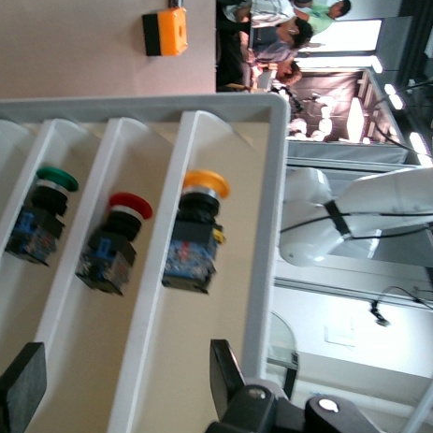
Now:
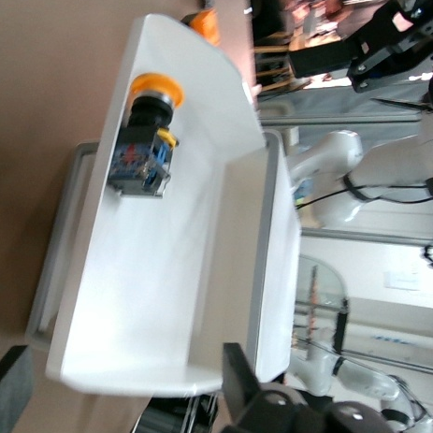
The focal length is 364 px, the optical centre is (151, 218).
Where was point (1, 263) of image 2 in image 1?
out of view
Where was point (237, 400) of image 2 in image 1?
on the gripper
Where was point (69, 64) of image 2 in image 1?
out of view
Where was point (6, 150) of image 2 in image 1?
out of view
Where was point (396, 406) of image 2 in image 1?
out of view
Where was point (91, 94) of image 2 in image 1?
[14, 47]
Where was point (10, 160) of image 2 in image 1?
out of view
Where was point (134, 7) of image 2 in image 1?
out of view
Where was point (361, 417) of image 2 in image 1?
on the gripper
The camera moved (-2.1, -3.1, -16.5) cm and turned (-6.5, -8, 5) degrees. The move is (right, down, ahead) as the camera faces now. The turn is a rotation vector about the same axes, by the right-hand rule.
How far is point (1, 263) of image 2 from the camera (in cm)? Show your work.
Match in image 1: out of view, so can't triangulate
Depth by eye ≈ 42.6 cm
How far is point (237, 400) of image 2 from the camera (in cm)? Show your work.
Match in image 1: it moves with the camera, so can't triangulate
Depth by eye ≈ 12.3 cm
